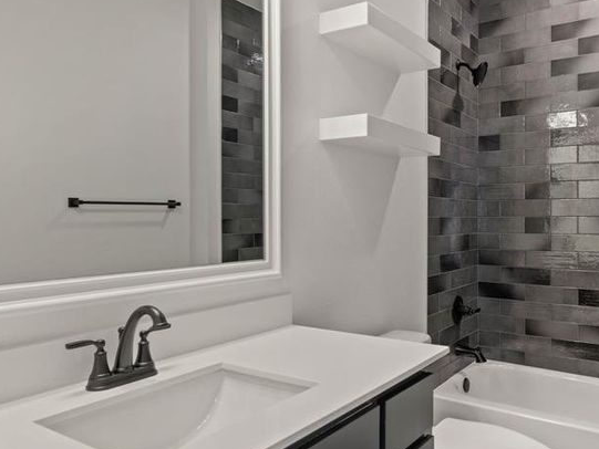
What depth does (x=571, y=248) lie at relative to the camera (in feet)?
8.82

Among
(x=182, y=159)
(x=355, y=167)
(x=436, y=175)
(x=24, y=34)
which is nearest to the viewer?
(x=24, y=34)

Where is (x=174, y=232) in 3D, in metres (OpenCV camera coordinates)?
(-0.31, 0.02, 1.39)

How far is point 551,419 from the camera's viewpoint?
214 centimetres

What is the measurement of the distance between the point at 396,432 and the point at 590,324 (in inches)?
79.1

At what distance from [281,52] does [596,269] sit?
202 centimetres

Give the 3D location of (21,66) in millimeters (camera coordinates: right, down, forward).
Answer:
(-531, -307, 1096)

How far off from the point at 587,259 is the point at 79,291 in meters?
2.46

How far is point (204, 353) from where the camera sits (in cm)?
136

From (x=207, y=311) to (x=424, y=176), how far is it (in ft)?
4.61

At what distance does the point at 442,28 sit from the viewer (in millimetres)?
2639

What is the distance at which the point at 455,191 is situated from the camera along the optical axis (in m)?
2.77

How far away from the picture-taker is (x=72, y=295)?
1.16 m

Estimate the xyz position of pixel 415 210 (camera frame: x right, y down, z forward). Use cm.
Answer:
(54, -6, 239)

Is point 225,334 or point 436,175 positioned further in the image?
point 436,175

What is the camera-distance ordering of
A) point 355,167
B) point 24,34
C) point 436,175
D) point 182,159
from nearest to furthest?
point 24,34 < point 182,159 < point 355,167 < point 436,175

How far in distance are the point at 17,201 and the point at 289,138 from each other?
834mm

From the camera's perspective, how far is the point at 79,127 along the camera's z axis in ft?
3.89

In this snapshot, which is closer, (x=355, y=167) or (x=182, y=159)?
(x=182, y=159)

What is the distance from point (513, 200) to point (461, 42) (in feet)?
3.07

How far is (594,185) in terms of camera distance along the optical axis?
103 inches

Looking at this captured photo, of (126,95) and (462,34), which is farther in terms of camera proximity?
(462,34)

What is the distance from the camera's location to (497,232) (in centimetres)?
295
